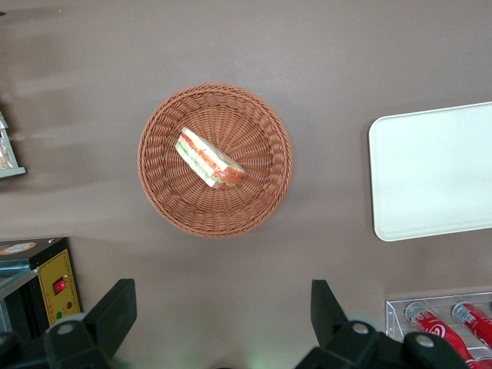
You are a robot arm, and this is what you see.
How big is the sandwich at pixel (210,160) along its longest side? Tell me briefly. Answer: Roughly 13.6 cm at its longest.
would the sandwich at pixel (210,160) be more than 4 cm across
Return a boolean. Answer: true
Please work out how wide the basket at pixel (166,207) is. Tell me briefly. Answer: roughly 29.1 cm
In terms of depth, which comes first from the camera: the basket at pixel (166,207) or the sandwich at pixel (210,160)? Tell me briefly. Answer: Going with the sandwich.
